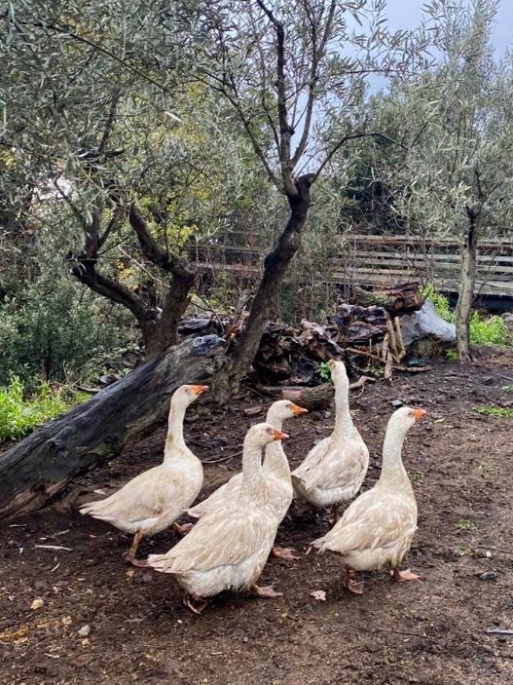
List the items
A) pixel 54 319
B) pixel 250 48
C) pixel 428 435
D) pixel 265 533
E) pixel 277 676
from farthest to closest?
pixel 54 319, pixel 428 435, pixel 250 48, pixel 265 533, pixel 277 676

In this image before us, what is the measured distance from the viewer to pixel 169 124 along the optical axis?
502cm

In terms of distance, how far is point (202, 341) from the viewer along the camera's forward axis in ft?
19.6

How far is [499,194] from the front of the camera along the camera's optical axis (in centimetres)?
983

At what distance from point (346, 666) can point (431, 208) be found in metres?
6.38

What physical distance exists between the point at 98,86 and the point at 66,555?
300cm

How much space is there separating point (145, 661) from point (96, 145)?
11.2 ft

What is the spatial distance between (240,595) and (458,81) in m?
6.32

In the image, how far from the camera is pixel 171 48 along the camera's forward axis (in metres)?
4.46

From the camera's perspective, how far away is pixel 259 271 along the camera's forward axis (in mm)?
13301

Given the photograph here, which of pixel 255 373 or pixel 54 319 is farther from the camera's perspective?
pixel 54 319

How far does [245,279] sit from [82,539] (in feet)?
31.9

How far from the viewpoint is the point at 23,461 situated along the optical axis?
16.0 ft

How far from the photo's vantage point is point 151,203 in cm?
690

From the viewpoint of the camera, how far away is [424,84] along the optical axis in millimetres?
6389

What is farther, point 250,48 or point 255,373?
point 255,373

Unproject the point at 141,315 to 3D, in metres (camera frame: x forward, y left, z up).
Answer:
(7.22, 1.24, 0.30)

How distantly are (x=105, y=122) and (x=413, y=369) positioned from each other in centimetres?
609

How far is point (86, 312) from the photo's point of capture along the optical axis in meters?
9.90

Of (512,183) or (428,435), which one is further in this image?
(512,183)

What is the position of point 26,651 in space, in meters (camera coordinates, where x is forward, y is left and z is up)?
(3.47, 1.16, -1.55)

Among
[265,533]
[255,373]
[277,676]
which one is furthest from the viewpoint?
[255,373]

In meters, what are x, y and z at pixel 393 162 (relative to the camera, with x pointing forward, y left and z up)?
(8.59, -1.78, 2.34)
